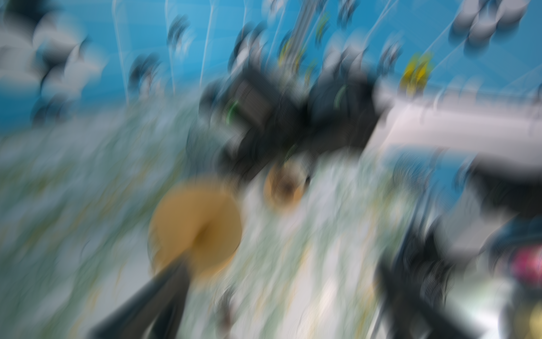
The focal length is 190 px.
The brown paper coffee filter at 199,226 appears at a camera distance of 255 millimeters.
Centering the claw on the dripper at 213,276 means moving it 67 millimeters to the left and 97 millimeters down.
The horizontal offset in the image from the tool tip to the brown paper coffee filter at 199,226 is 109 millimeters to the left.
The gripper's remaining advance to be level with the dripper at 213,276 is 58 millimeters.
